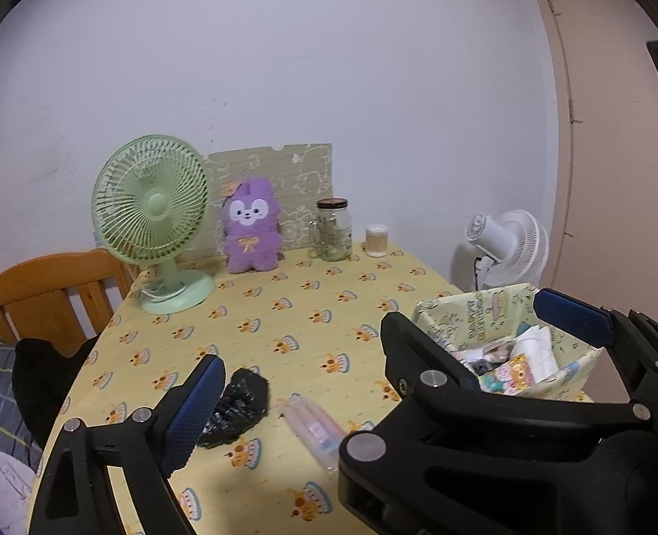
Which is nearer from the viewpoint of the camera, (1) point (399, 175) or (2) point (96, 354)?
(2) point (96, 354)

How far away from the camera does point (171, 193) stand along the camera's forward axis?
38.0cm

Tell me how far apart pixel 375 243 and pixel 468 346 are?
397 millimetres

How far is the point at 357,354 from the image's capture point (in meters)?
0.36

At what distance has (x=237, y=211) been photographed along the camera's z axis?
599 mm

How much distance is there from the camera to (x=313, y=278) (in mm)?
581

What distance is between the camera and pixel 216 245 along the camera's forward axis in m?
0.69

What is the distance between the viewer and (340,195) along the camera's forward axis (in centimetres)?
72.9

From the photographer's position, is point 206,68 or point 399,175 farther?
point 399,175

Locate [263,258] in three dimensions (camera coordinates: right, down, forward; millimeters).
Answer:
(-146, -20, 612)

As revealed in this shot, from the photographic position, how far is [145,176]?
34.5 cm

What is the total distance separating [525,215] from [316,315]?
2.389 ft

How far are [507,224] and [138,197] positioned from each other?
0.96m

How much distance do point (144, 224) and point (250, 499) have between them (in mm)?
392

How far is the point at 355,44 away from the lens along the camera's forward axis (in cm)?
57.1

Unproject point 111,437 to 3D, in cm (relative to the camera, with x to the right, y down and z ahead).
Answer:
(-6.9, 5.2, 5.5)

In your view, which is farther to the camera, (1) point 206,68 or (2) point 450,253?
(2) point 450,253
